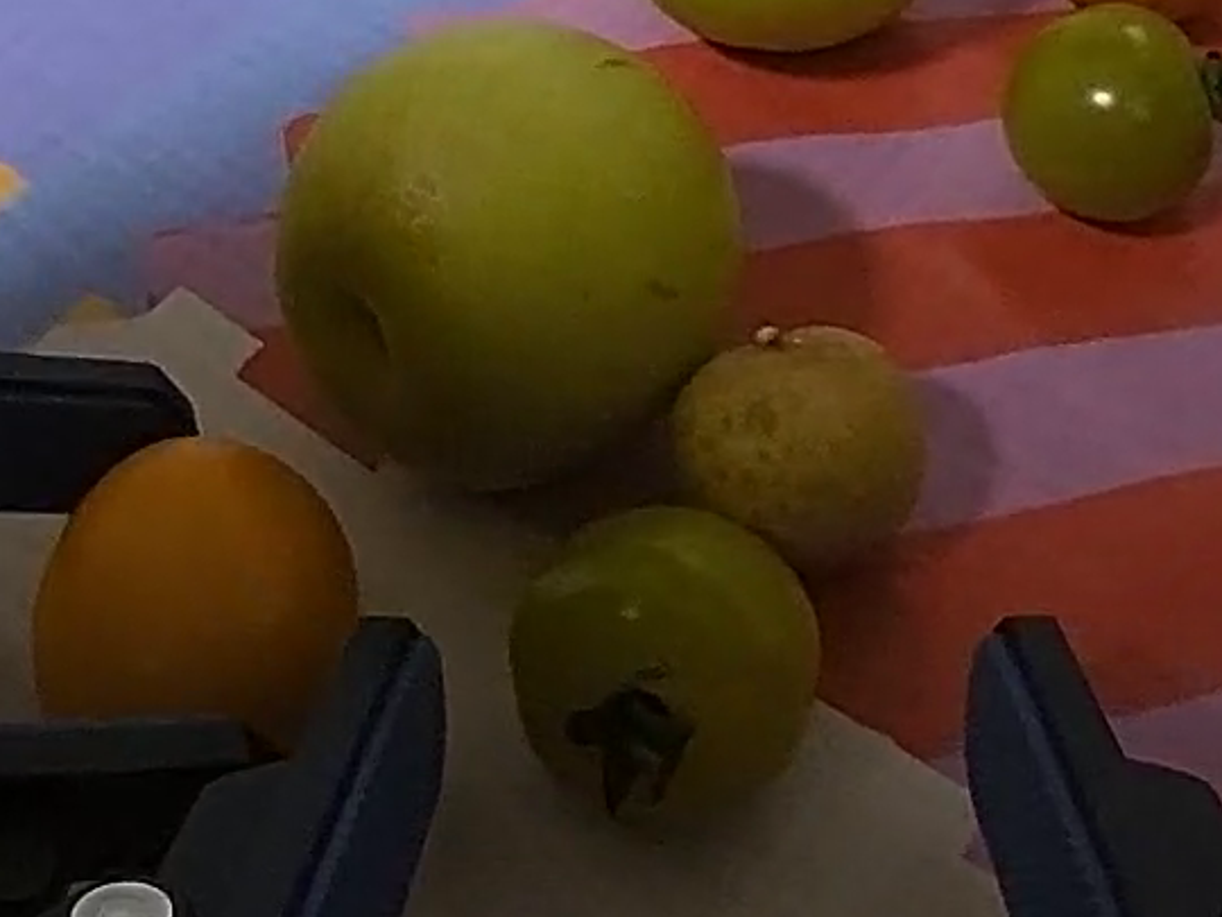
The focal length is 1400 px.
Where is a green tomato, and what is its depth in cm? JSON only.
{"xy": [1116, 112], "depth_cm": 16.8}
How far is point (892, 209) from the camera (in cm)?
18.4
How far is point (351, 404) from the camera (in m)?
0.142
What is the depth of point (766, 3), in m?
0.186
